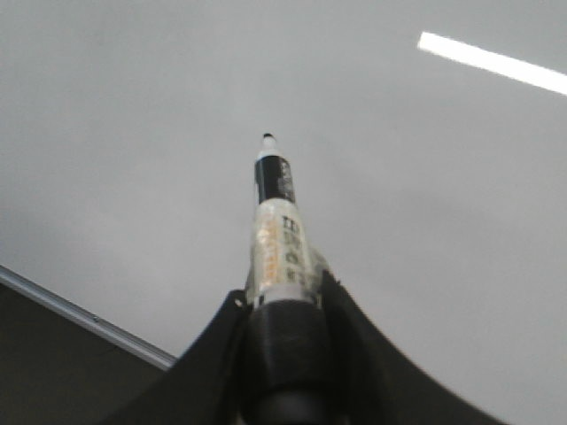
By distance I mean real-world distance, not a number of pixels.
Euclidean distance the spot at pixel column 390, row 367 to the spot at pixel column 307, row 21: 25.1cm
Euclidean distance the spot at pixel column 182, row 390 to the spot at pixel column 191, row 214: 27.5cm
Euclidean distance the spot at pixel column 260, row 178 to the spot at pixel column 323, row 365: 8.4cm
larger camera distance the spot at pixel column 390, row 367 or the spot at pixel column 307, row 21: the spot at pixel column 307, row 21
the spot at pixel column 260, row 178 distance from lens: 15.4cm
distance camera to the spot at pixel column 323, row 365: 8.0cm
the spot at pixel column 182, row 390 vs the spot at pixel column 438, row 34 nearer: the spot at pixel column 182, row 390
